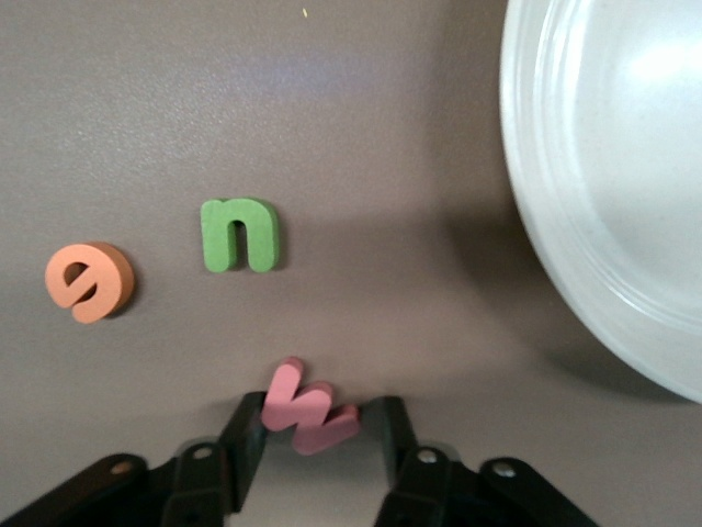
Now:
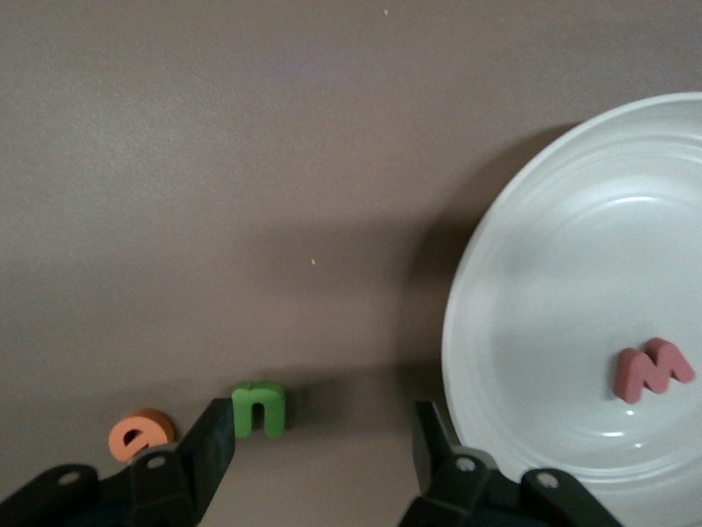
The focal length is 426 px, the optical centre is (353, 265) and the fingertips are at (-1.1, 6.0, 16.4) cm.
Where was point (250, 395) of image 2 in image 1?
[225, 211]
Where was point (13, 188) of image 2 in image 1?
out of view
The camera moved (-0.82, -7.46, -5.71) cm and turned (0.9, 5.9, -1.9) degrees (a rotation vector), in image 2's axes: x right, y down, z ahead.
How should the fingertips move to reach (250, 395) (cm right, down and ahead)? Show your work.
In image 1: (225, 211)
Lens distortion: small
Without the rotation = (225, 211) rotated by (-0.9, -5.9, 1.9) degrees = (178, 211)
Shift in y = 211 - 395 = -184 px
Pixels from centre = 211 - 265 = -54 px
Depth = (focal length · move down - pixels from centre · move ahead) / shift = (426 · (-7.46) - (-54) · (-5.71)) / (-184) = (-3177.96 - 308.34) / (-184) = -3486.3 / (-184) = 18.9 cm
Right of the camera = (x - centre x) · depth / focal length = (250 - 353) · 18.9 / 426 = -4.6 cm
Down from the camera = (y - centre y) · depth / focal length = (395 - 265) · 18.9 / 426 = 5.8 cm
From the fingertips = (right, down, depth) - fingertips = (-4.6, 5.8, 18.9) - (-1.1, 6.0, 16.4) = (-3.5, -0.2, 2.5) cm
Would closing now pinch that exact spot? no
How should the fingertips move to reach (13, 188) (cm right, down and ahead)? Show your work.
In image 1: out of view, so can't triangulate
Depth by eye ≈ 17.3 cm
Right of the camera ≈ -14.0 cm
Down from the camera ≈ -3.2 cm
From the fingertips = (right, down, depth) - fingertips = (-14.0, -3.2, 17.3) - (-1.1, 6.0, 16.4) = (-12.9, -9.2, 0.9) cm
Would closing now pinch that exact spot? no
